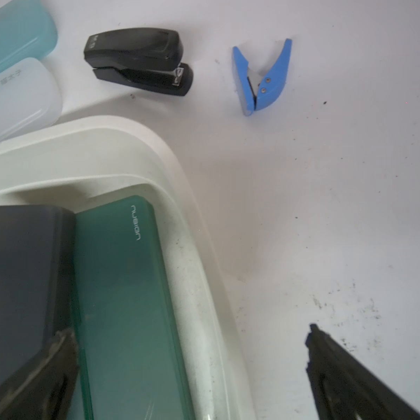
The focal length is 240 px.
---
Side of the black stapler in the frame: left.
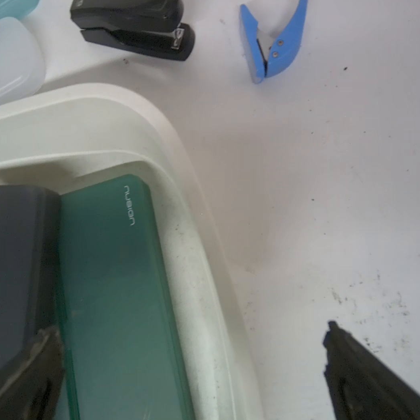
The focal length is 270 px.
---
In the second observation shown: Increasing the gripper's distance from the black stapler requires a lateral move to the right.
